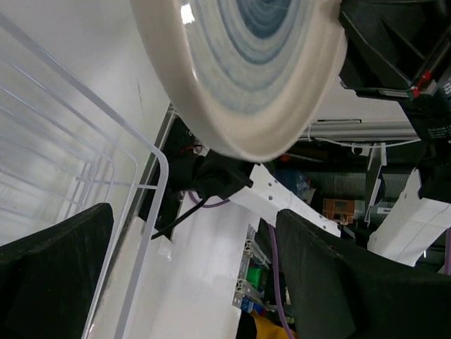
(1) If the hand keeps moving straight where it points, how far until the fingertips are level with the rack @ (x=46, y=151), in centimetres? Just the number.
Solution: 14.9
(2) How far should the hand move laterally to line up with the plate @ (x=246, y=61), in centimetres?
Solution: right by 3.0
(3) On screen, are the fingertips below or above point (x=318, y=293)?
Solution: above
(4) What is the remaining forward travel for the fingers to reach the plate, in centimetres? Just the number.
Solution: 8.3
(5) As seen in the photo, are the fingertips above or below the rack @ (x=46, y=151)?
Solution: below
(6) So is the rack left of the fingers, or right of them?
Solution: left
